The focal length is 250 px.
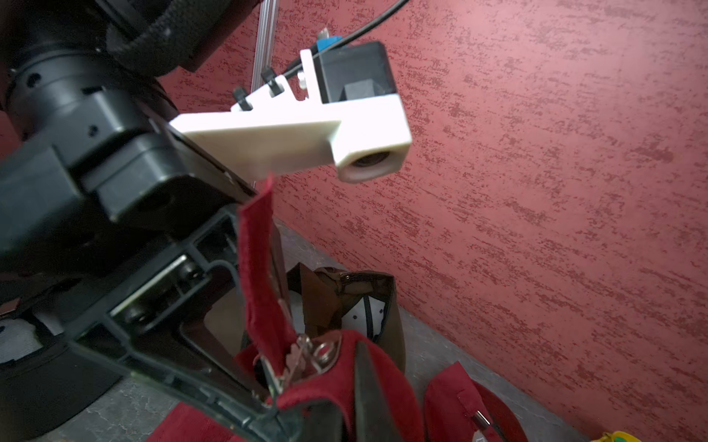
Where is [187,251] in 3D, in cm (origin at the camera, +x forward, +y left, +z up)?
(8.1, 5.3, -1.1)

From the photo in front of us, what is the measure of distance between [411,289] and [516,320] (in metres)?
0.216

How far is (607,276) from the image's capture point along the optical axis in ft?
1.333

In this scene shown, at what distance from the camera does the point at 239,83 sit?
705mm

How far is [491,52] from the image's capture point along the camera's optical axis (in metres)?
0.429

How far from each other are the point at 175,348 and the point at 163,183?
0.206 ft

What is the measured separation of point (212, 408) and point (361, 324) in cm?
48.0

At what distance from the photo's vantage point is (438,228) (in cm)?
54.2

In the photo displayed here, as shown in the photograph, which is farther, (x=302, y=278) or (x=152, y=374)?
(x=302, y=278)

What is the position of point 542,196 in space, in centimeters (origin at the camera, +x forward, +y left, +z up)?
(43.0, -33.5, 3.3)

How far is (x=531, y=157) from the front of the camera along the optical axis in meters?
0.428

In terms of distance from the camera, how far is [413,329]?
57.5 cm

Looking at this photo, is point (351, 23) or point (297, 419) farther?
point (351, 23)

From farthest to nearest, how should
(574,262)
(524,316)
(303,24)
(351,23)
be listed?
1. (303,24)
2. (351,23)
3. (524,316)
4. (574,262)

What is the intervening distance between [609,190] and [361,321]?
1.572 feet

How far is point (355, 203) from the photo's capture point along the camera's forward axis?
65.1 cm

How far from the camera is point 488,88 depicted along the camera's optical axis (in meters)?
0.441
